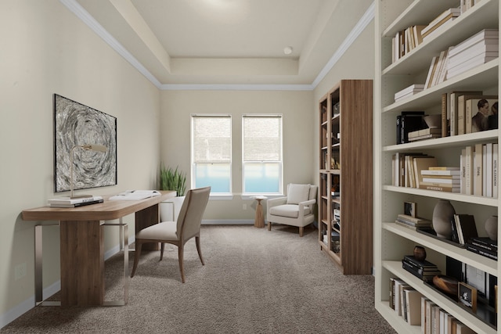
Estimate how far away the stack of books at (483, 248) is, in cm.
137.2
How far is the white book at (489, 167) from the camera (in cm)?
132.6
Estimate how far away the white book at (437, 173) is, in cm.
158.4
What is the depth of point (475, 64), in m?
1.42
